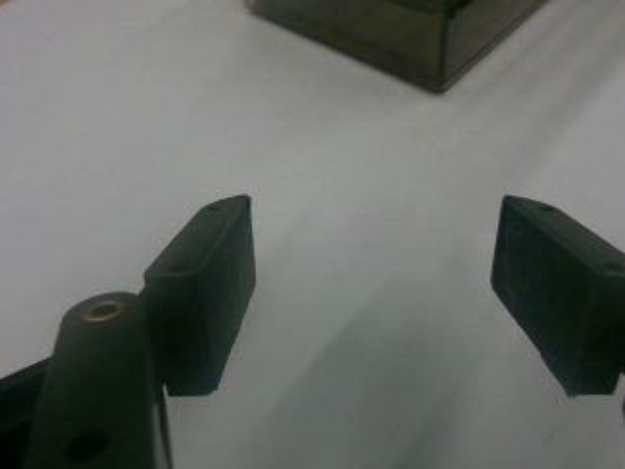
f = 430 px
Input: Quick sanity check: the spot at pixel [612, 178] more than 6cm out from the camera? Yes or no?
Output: Yes
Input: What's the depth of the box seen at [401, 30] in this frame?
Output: The camera is 16.6cm from the box seen at [401, 30].
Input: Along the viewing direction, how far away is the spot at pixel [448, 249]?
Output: The camera is 13.6cm from the spot at pixel [448, 249].
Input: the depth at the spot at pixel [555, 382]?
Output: Its depth is about 10.7cm.
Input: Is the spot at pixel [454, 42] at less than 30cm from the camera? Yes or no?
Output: Yes
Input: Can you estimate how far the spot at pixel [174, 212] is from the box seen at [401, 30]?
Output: Approximately 11.4cm.
